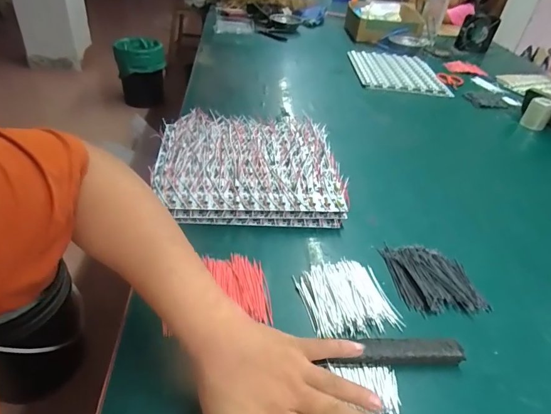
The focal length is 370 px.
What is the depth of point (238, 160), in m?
0.609
